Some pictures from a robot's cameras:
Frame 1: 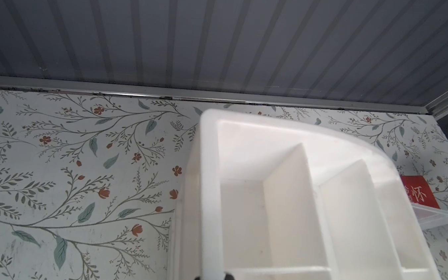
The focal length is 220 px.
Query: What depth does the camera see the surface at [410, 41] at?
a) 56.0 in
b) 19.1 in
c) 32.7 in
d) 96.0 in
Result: b) 19.1 in
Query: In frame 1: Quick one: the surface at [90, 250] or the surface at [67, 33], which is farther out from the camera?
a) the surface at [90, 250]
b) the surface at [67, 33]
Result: b) the surface at [67, 33]
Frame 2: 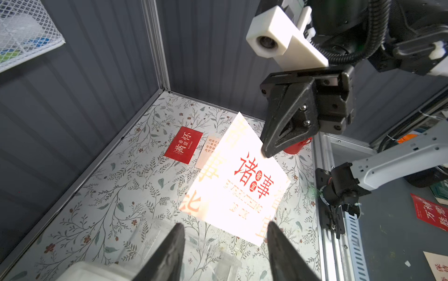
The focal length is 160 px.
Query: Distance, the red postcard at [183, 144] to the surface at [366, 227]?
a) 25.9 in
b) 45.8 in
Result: a) 25.9 in
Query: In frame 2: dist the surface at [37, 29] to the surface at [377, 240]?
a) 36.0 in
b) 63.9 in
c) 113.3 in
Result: a) 36.0 in
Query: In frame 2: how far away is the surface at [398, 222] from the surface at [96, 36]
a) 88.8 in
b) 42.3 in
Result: b) 42.3 in
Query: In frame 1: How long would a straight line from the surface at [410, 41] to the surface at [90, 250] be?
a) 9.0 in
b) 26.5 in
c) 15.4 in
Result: b) 26.5 in
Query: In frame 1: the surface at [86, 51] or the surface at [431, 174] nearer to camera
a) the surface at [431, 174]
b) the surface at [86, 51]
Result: b) the surface at [86, 51]
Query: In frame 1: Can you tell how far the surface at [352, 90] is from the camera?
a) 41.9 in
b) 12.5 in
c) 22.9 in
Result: c) 22.9 in
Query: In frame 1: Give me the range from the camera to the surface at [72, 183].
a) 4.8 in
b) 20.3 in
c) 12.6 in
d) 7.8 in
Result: c) 12.6 in
